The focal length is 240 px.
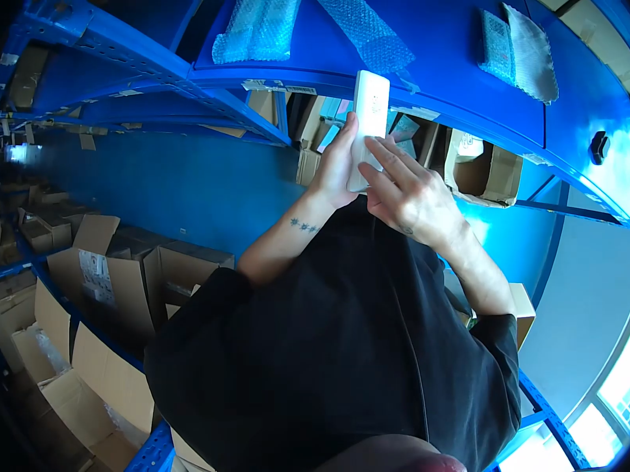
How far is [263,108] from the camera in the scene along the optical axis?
3.094 feet

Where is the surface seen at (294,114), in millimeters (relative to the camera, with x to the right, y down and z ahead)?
(-115, -662, 1200)

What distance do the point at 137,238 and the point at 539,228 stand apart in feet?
9.272

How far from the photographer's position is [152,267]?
1309 millimetres

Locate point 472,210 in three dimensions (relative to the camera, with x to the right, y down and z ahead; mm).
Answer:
(986, -148, 1283)

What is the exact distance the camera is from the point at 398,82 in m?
0.287

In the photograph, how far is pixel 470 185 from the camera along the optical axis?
3.722 ft

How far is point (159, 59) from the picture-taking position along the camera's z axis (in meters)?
0.246

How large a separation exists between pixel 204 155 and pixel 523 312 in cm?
192.2

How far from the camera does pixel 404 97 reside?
30.2 centimetres

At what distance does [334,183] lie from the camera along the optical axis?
0.275 m

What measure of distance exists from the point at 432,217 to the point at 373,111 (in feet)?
0.491

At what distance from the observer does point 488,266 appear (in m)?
0.259

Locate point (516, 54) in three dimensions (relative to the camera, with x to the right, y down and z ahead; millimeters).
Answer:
(356, -318, 217)

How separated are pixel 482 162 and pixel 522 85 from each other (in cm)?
96.8

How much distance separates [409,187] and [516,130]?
0.941 feet

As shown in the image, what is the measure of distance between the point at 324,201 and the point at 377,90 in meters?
0.160

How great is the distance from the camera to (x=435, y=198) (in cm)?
22.4
